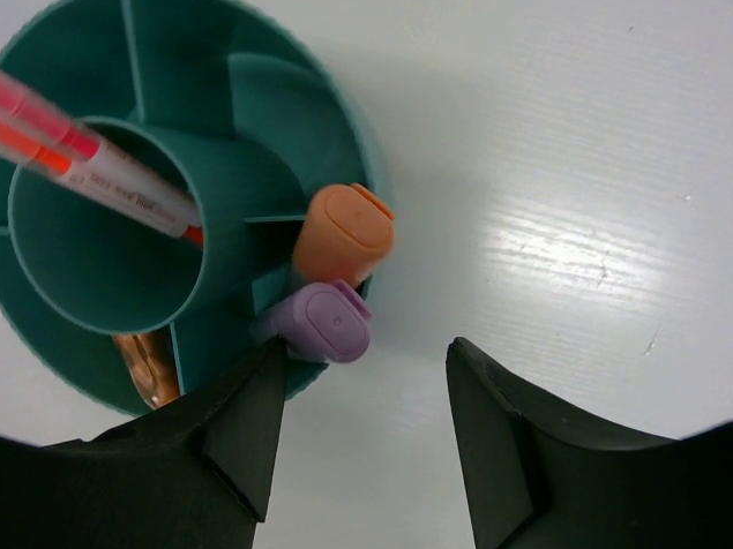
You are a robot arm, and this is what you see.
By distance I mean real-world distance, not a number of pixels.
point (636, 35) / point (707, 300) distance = 13.0 centimeters
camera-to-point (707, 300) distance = 21.8 centimeters
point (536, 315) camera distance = 23.2 centimeters
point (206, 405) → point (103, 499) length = 3.8 centimeters
